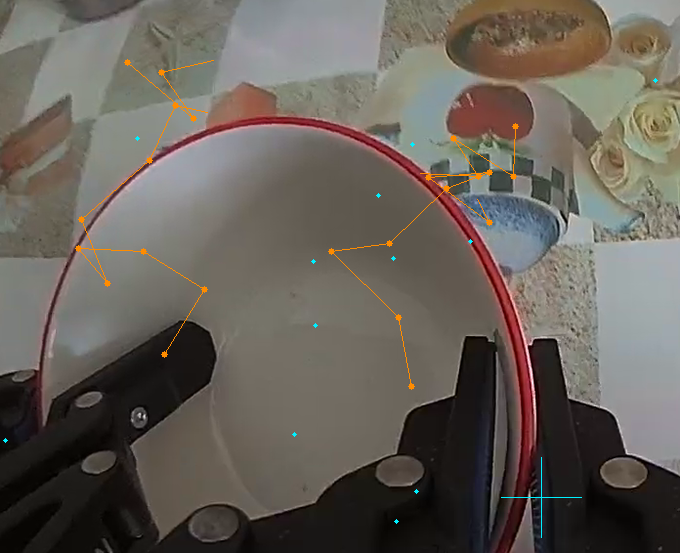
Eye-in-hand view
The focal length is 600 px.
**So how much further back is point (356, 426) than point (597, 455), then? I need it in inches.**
Point (356, 426) is farther by 3.3 in.

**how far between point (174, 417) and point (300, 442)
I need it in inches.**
Around 1.5 in, point to point.

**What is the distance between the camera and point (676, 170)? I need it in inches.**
Around 5.8 in.

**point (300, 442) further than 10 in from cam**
No

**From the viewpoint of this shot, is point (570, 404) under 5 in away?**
Yes

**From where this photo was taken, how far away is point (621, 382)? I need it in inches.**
It's about 5.7 in away.

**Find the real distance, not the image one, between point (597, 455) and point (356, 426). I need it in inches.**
Straight line: 3.6 in.

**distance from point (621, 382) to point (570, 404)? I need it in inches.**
Roughly 2.5 in.

